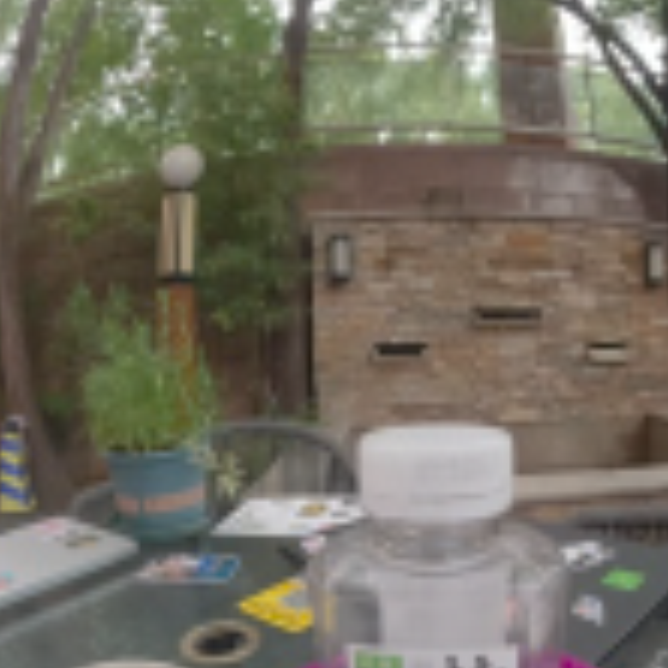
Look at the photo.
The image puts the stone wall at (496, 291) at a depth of 3.18 metres.
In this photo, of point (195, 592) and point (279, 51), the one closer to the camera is point (195, 592).
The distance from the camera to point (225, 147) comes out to 2.92 metres.
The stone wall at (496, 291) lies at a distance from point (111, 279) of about 2.38 metres.
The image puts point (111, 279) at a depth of 3.02 metres.
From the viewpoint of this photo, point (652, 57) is 2.82 metres away.
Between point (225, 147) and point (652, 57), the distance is 2.89 metres.
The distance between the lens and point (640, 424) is 3.03 metres.
